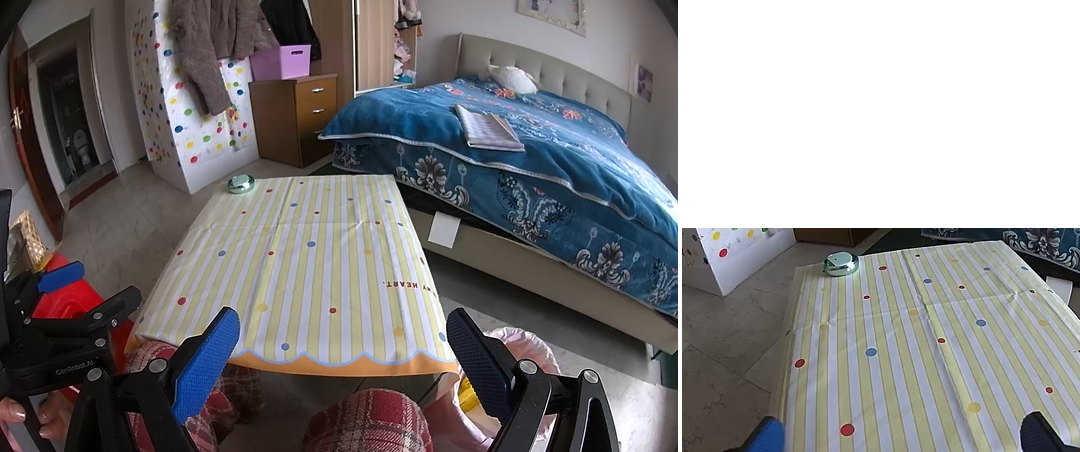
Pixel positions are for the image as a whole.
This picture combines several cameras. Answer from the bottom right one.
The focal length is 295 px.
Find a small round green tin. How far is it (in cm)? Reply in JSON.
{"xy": [840, 264], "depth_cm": 51.8}
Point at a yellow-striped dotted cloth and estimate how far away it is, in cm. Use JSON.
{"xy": [941, 350], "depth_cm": 37.0}
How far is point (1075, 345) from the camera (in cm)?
36.1
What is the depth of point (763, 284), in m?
1.36
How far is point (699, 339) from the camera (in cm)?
109.8
